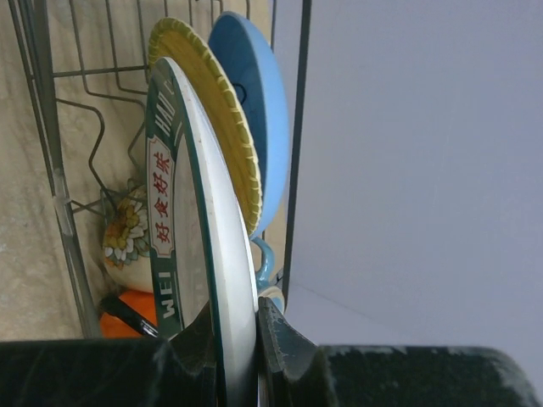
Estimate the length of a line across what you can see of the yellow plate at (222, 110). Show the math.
True size ≈ 14.2 cm
Edges: (158, 22), (261, 195)
Size in the image = √((261 - 158)² + (195 - 22)²) = 201 px
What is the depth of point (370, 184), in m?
0.534
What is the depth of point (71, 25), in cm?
28.7
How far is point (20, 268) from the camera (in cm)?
31.0
